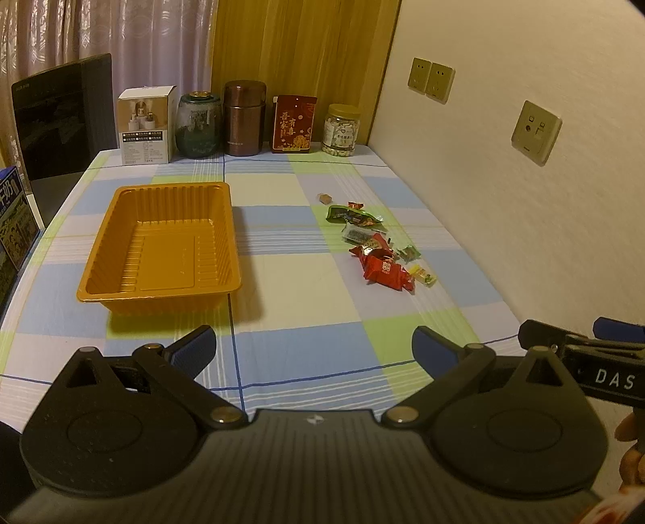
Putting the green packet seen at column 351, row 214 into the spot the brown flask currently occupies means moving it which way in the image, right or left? left
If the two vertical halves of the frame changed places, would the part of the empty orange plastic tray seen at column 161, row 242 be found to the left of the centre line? no
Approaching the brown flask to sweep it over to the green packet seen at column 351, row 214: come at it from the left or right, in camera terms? left
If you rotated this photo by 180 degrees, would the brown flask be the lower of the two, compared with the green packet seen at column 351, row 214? yes
